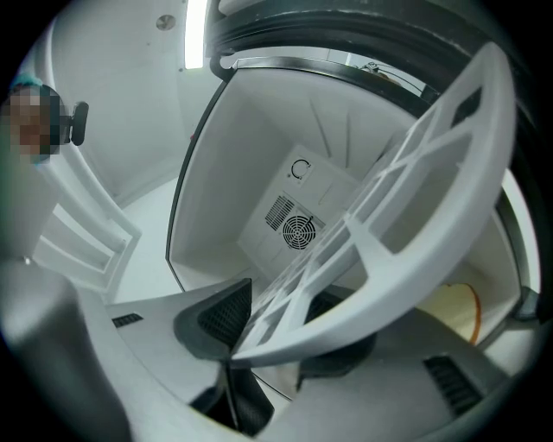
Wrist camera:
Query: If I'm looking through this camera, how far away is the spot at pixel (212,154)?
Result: It's roughly 7in from the lens.
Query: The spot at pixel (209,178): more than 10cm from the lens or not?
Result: yes
